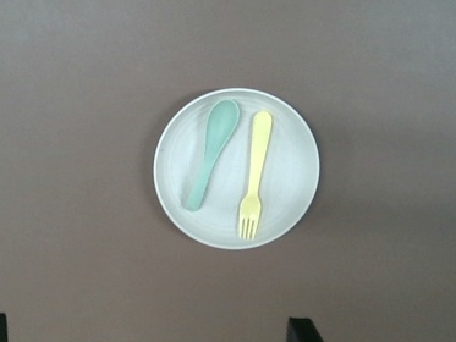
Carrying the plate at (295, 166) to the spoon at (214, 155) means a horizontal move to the left in the frame.
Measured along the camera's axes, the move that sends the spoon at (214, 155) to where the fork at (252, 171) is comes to 4.7 centimetres to the right, 2.0 centimetres down and 0.4 centimetres forward.
